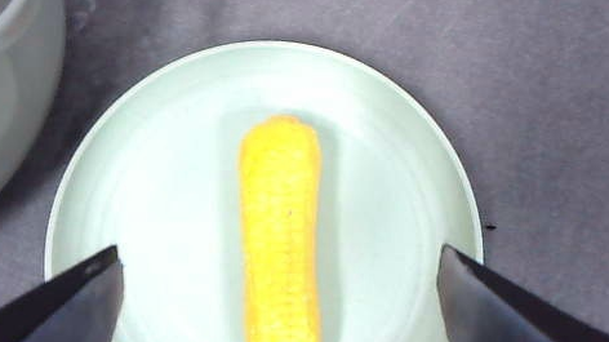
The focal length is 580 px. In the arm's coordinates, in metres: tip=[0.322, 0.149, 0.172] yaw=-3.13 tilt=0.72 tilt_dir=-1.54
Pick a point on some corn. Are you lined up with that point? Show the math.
Corn: at (280, 149)
Where the gripper would land if lowered vertically: (284, 306)
Gap right in the image ≈ -0.002 m
Gap up in the image ≈ 0.069 m
Image right, in the arm's axes = (cos(yaw), sin(yaw)) = (cos(-3.13), sin(-3.13)) = (-1.000, -0.012)
Image up, in the arm's axes = (-sin(yaw), cos(yaw)) = (0.012, -1.000)
Move = gap right · image right + gap up · image up = -0.002 · (-1.000, -0.012) + 0.069 · (0.012, -1.000) = (0.003, -0.069) m
Goal = tip + move = (0.322, 0.149) + (0.003, -0.069) = (0.325, 0.080) m
Distance to move = √(0.003² + (-0.069)²) = 0.069 m
Lined up (within 0.02 m)? 0.069 ≥ 0.02, so no
